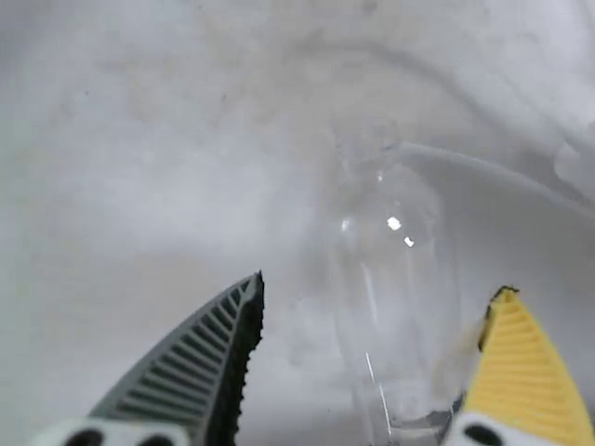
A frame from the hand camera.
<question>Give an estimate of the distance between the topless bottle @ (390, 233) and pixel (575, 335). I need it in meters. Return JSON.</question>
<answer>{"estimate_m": 0.086}</answer>
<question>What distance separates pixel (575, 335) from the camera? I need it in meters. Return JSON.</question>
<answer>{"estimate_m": 0.167}</answer>
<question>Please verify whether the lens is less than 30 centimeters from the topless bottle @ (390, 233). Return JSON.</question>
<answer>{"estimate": true}</answer>
